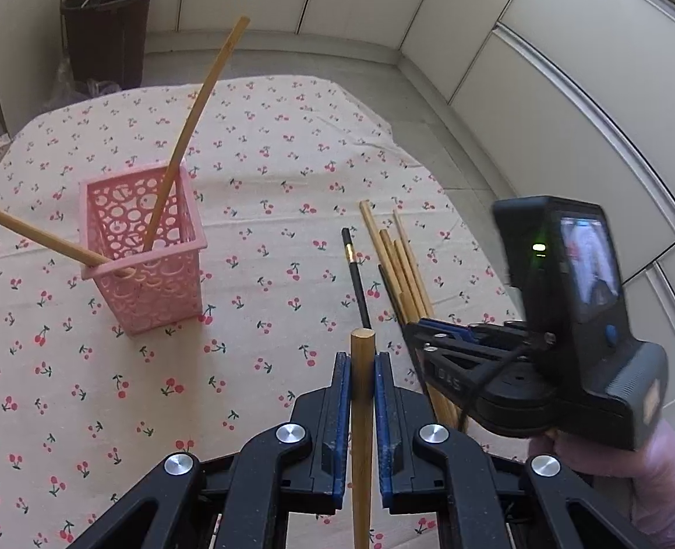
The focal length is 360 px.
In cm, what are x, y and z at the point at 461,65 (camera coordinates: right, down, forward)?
(36.4, -63.6, 91.1)

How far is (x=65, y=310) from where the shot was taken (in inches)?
9.30

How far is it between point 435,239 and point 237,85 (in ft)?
1.129

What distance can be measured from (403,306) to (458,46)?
97.6 centimetres

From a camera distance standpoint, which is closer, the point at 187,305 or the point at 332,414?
the point at 332,414

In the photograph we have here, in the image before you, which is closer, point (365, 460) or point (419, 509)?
point (419, 509)

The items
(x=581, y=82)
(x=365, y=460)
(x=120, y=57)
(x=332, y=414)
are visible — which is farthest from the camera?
(x=120, y=57)

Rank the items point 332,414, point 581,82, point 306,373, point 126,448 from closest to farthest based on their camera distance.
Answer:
point 332,414 < point 126,448 < point 306,373 < point 581,82

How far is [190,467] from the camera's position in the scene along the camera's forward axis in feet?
0.208

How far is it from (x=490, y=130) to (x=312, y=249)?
31.08 inches

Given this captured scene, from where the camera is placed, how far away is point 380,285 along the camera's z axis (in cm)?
33.9

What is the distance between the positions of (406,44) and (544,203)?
4.294ft

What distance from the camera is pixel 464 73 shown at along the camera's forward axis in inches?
35.85

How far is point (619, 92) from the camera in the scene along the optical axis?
1.635 feet

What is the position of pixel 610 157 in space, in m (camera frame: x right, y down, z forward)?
(0.564, -0.249, 0.561)

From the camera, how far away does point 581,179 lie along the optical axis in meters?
0.644

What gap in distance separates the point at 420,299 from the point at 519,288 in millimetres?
195

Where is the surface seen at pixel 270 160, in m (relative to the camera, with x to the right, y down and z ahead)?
(-0.074, -0.124, 0.376)

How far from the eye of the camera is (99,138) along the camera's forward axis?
332 mm

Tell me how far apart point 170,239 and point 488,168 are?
91.6 centimetres

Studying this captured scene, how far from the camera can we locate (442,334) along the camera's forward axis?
0.230 m

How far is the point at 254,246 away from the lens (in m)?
0.323

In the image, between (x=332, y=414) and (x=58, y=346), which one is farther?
(x=58, y=346)
